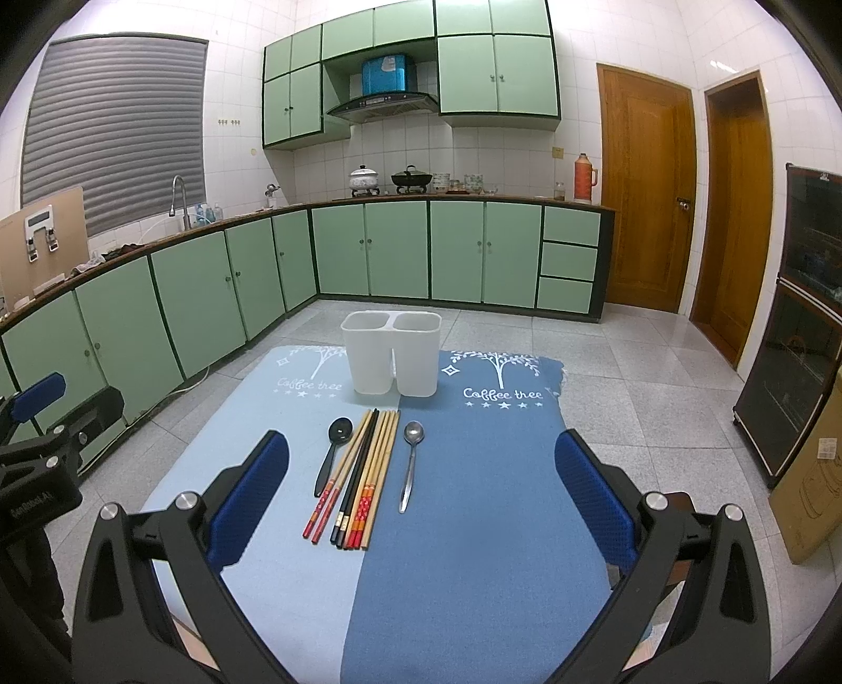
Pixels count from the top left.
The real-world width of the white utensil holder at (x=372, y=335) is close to 0.143 m.
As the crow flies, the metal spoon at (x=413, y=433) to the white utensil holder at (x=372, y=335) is 0.155 m.
